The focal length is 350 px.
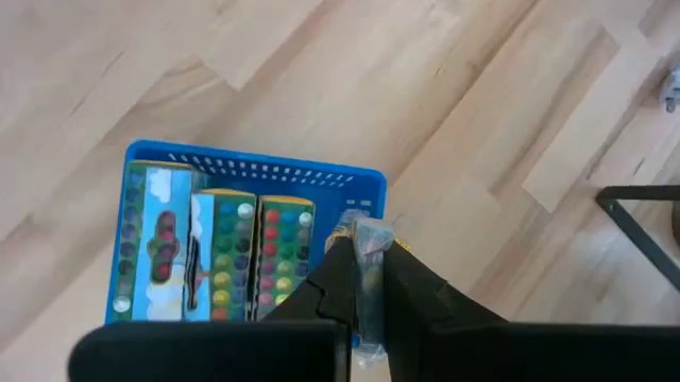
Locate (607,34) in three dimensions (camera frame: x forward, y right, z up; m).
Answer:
(0.329, 0.262, 0.153)

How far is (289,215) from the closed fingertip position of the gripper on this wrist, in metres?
0.064

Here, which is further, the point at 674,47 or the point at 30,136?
the point at 674,47

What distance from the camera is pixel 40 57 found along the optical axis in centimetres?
23.0

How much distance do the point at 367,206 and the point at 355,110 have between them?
0.282ft

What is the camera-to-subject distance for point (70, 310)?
0.232 meters

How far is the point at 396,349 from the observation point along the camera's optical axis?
78mm

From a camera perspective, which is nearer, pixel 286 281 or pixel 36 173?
pixel 286 281

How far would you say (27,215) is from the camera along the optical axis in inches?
8.96

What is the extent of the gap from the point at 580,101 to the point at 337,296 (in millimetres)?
360

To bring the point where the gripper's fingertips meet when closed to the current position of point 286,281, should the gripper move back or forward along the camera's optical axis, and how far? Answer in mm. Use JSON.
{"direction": "forward", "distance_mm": 54}

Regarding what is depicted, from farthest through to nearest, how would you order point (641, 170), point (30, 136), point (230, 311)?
point (641, 170) > point (30, 136) > point (230, 311)

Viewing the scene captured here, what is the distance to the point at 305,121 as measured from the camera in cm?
26.7

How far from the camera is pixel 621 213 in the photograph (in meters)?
0.328

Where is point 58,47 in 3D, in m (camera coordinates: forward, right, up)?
(0.233, -0.190, 0.100)

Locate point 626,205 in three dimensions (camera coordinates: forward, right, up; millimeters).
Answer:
(331, 282, -12)

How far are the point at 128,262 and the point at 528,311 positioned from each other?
1.041 ft

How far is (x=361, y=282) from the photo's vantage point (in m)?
0.091

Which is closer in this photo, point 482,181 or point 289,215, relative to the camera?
point 289,215

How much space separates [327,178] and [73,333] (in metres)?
0.203

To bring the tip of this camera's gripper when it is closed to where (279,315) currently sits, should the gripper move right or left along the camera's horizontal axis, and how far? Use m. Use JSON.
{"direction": "left", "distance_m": 0.020}

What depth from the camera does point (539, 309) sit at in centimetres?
31.0

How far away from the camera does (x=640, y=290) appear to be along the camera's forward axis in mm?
335

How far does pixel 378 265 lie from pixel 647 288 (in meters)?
0.392

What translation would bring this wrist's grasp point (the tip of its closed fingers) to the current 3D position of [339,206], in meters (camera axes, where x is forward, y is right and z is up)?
(0.162, -0.008, 0.008)

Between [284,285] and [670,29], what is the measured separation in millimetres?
456

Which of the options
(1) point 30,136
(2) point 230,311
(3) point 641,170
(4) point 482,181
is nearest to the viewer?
(2) point 230,311
